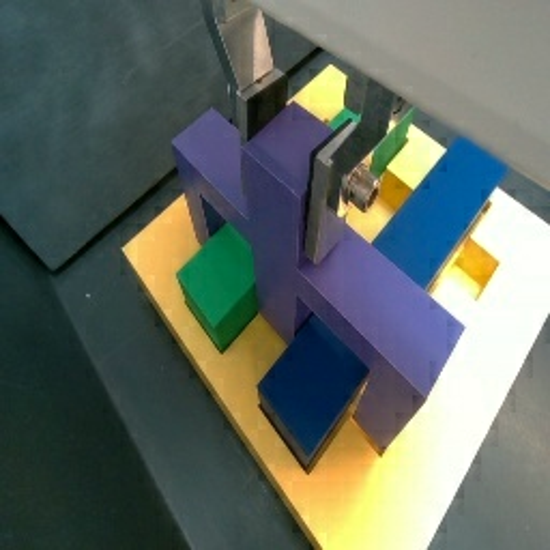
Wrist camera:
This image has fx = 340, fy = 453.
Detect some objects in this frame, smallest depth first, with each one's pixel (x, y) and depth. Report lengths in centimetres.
blue block: [306, 394]; 16.9 cm
green block: [218, 284]; 19.7 cm
blue block: [439, 213]; 21.2 cm
yellow board: [497, 280]; 22.2 cm
green block: [394, 140]; 25.4 cm

